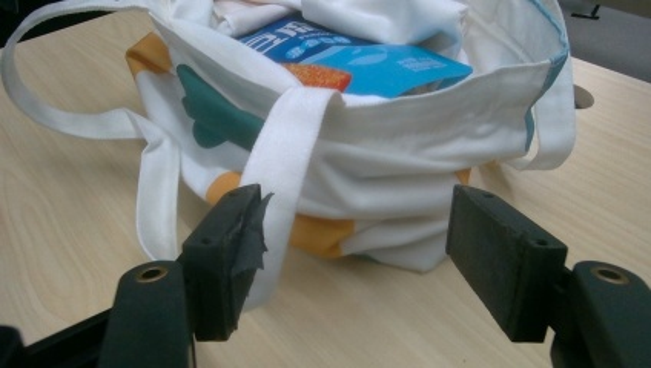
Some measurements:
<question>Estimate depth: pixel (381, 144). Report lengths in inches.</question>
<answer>6.6 in</answer>
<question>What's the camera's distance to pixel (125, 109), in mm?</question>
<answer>246 mm</answer>
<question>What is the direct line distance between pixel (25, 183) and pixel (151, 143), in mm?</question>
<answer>148 mm</answer>
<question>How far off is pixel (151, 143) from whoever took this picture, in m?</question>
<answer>0.223 m</answer>
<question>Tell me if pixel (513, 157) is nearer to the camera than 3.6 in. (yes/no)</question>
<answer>No</answer>
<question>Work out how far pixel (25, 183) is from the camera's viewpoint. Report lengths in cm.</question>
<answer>27.8 cm</answer>
